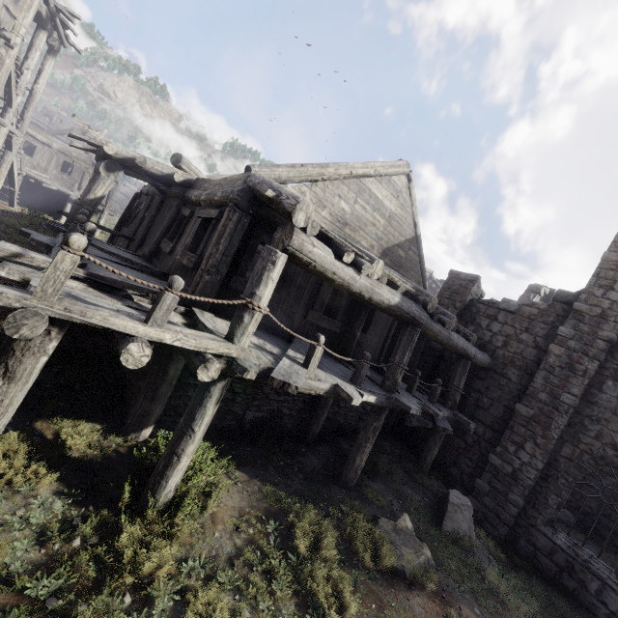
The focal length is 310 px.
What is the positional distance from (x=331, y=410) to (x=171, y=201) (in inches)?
365

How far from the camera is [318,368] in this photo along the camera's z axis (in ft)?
21.8

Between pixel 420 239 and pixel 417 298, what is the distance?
12.6 ft

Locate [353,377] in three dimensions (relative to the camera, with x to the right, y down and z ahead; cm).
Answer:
(100, 151, 686)

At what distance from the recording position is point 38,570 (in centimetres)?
361

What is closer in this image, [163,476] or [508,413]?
[163,476]

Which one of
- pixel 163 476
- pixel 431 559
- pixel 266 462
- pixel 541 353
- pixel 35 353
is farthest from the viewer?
pixel 541 353

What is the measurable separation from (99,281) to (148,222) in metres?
7.64

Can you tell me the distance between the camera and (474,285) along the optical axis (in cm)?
1329

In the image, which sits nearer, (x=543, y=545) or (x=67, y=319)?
(x=67, y=319)

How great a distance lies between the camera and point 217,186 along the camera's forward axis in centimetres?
795

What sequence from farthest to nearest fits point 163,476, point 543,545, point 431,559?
point 543,545
point 431,559
point 163,476

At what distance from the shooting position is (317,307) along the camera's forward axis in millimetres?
8516

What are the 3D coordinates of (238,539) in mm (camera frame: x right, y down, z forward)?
(-1180, 3828, 5137)

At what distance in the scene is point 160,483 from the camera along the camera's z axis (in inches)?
183

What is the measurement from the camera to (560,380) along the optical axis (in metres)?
10.2

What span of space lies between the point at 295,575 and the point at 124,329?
181 inches

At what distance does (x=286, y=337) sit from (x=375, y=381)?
2.59 metres

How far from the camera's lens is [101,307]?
4195 millimetres

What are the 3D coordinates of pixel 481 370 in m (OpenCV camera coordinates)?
(6.79, 2.42, 12.18)

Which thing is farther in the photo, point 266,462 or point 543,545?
point 543,545

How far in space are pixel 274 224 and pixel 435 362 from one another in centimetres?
996

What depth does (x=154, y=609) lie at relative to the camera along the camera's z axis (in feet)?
12.0
